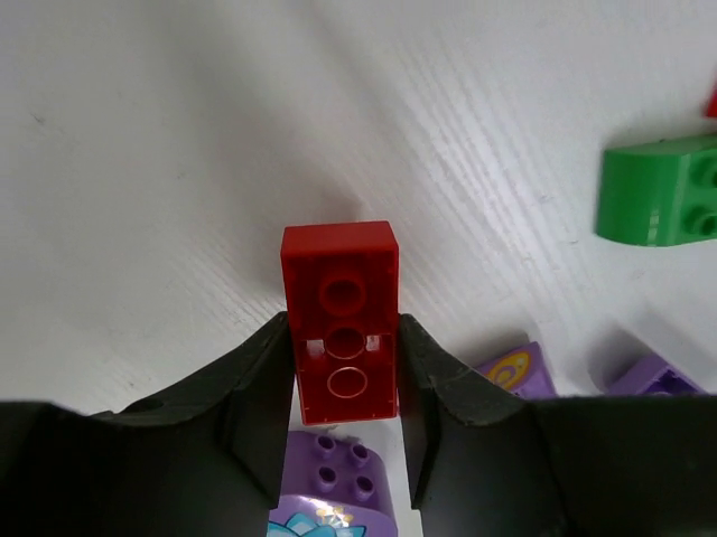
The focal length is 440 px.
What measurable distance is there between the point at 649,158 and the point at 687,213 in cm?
2.3

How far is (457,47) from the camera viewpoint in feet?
0.42

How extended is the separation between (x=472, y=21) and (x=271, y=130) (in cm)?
6.7

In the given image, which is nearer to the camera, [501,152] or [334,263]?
[334,263]

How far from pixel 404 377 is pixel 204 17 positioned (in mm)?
111

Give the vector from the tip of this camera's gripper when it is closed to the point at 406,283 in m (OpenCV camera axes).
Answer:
(0.022, -0.013, 0.012)

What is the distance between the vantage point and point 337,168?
14.0 cm

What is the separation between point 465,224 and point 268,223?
6.8 centimetres

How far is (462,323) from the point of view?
0.17 metres

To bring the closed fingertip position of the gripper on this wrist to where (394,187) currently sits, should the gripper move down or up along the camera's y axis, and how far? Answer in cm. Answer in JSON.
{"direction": "up", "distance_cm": 4.5}

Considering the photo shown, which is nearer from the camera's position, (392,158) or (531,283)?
(392,158)

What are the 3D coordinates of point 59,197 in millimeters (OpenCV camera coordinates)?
(-93, -24, 134)

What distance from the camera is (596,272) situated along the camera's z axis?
169 mm

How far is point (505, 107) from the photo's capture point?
5.44 inches

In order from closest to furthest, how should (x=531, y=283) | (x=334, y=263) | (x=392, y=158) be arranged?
(x=334, y=263)
(x=392, y=158)
(x=531, y=283)

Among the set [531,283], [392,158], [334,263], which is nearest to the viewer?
[334,263]

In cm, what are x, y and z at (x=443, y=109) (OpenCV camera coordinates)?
(2.5, -5.2, 13.6)

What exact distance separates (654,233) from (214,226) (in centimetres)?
14.6

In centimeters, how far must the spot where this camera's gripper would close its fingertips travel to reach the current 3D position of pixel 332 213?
3.7

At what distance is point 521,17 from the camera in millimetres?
128

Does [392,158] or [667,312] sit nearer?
[392,158]

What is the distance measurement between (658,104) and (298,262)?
12.9 centimetres

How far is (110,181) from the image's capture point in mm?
134

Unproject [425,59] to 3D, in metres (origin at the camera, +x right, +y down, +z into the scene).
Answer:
(0.019, -0.064, 0.130)

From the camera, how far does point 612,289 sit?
17.3cm

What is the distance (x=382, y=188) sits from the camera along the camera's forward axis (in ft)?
0.47

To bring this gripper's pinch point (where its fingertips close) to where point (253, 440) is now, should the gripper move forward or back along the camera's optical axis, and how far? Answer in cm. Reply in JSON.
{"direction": "back", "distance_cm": 5.8}
